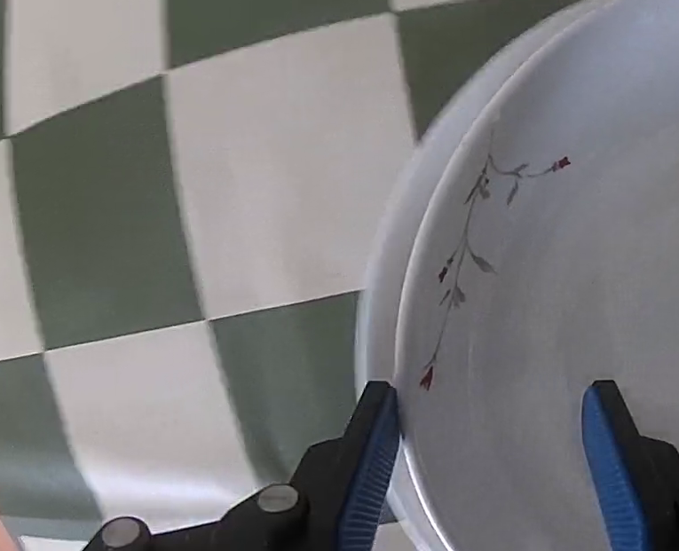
Am I right that the point at [522, 531] is closer to the camera than the point at [658, 541], or not? True or false? Answer: False.
Estimate the distance between the camera and the point at [381, 30]. I need it in cm. Round it. Answer: Approximately 13 cm.
Camera-to-point at [105, 140] range? I need it in cm. Round it. Answer: Approximately 15 cm.
Can you see whether the point at [64, 323] or the point at [330, 518] is farther from the camera? Answer: The point at [64, 323].
Give me the depth of the point at [235, 114]. I need it in cm. Round it. Answer: Approximately 14 cm.
Estimate the true distance between the point at [235, 114] and the point at [330, 518]. I need it in cm. Round it. Answer: Approximately 11 cm.
